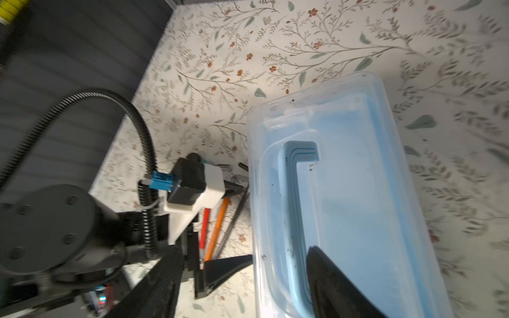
Would you need to slide right to line up with the handle seen at (297, 151)?
(A) No
(B) Yes
B

up or down, gripper frame, gripper line to the handle seen at (297, 151), how far
(A) down 0.021 meters
(B) up 0.021 meters
B

fingertips to the handle seen at (297, 151), forward component along the gripper's axis only?
(A) 0.042 meters
(B) 0.076 meters
(C) 0.023 meters
B

